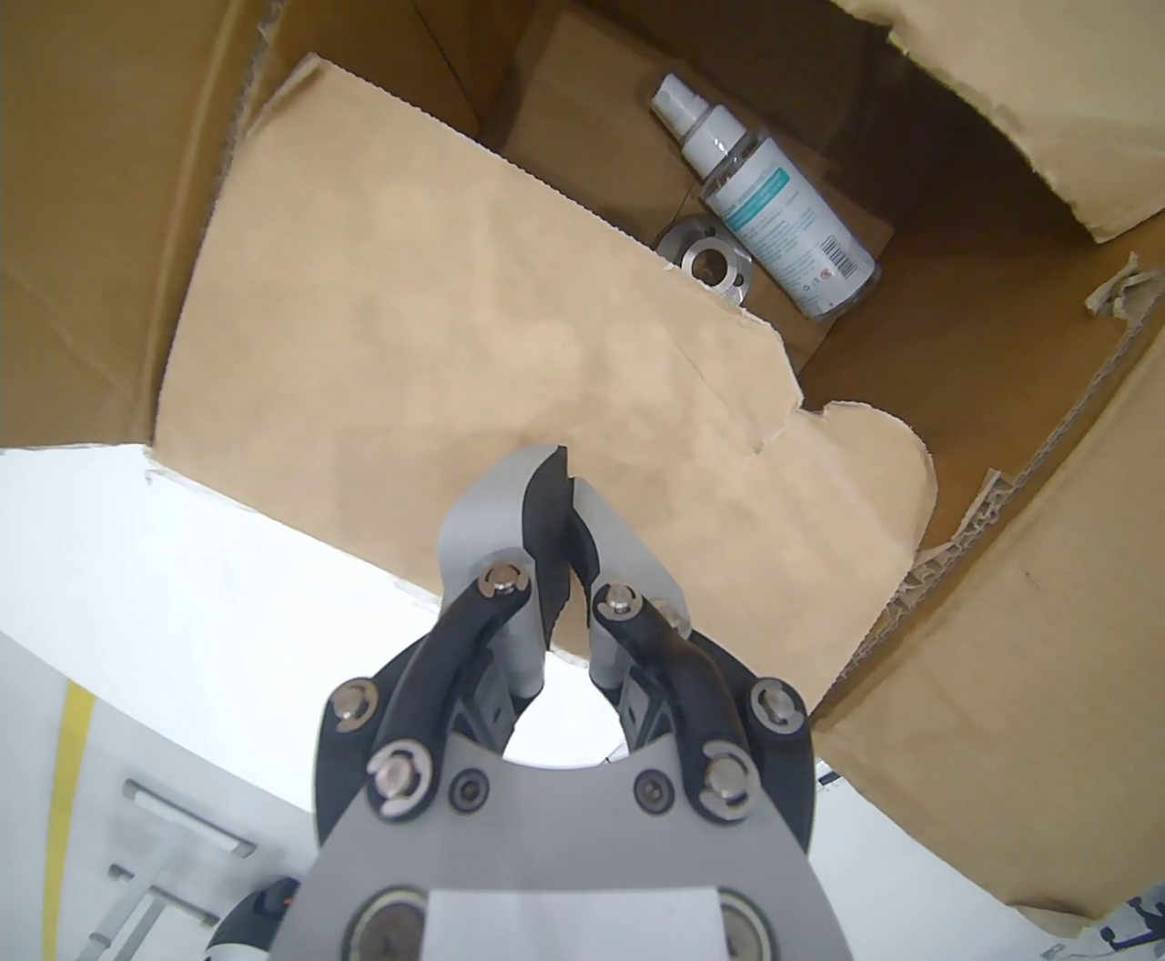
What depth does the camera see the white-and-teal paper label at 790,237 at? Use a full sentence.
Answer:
The white-and-teal paper label at 790,237 is at a depth of 7.9 inches.
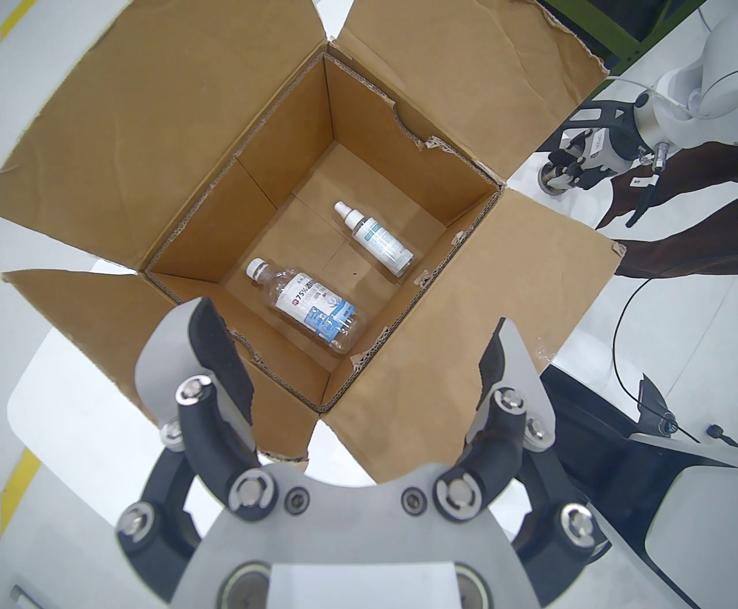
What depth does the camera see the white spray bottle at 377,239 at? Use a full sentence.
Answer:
The white spray bottle at 377,239 is at a depth of 15.4 inches.
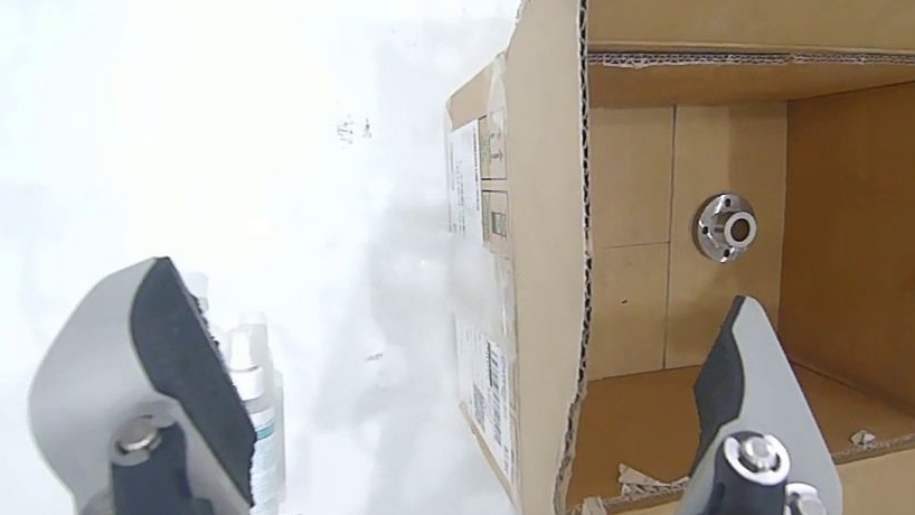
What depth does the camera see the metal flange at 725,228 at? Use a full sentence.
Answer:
The metal flange at 725,228 is at a depth of 17.5 inches.
